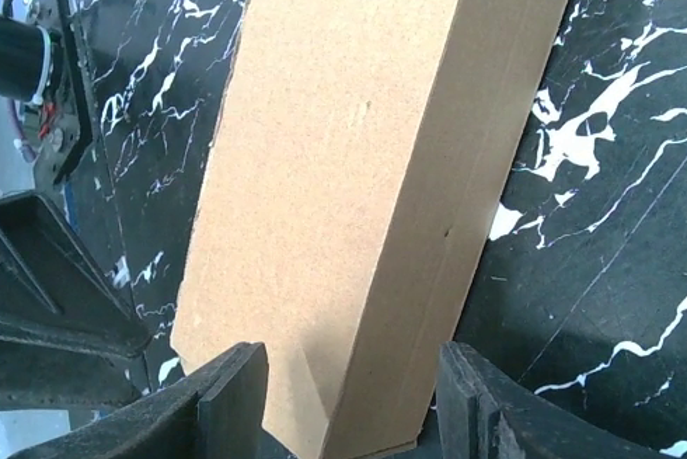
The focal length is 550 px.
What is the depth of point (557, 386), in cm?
16.6
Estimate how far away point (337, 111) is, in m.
0.160
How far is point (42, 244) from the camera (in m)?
0.223
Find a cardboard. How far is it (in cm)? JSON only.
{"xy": [387, 68], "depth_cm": 14.8}
